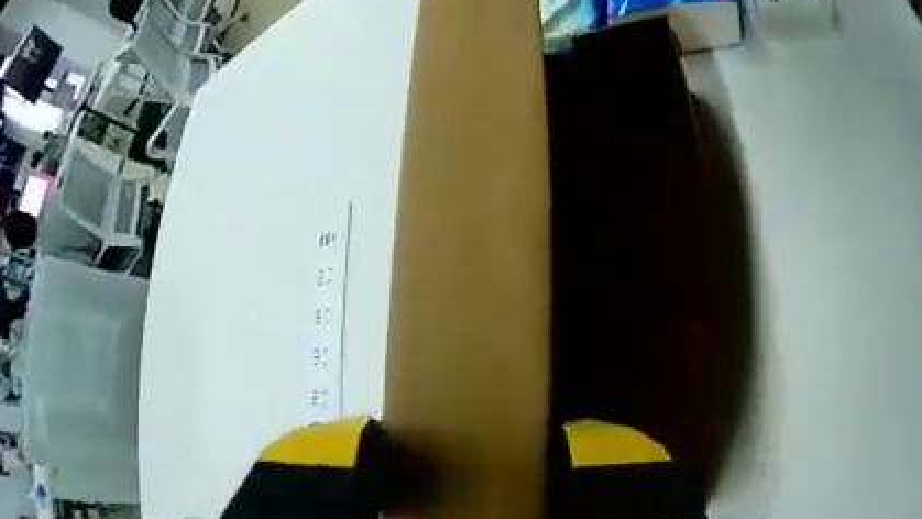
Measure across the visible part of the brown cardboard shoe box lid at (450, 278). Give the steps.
True span ≈ 3.9 cm
Edge pixels: (393, 276), (549, 282)
Span in the image = sqrt((549 - 393)^2 + (282 - 276)^2) = 156 px
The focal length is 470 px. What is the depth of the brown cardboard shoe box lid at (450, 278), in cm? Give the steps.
Distance = focal length * true span / span in the image = 470 * 3.9 / 156 = 11.8 cm
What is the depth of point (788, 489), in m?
0.195
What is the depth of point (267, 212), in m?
0.591
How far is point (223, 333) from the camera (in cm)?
57.5
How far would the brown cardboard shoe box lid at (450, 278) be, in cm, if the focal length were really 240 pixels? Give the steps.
Distance = focal length * true span / span in the image = 240 * 3.9 / 156 = 6.0 cm
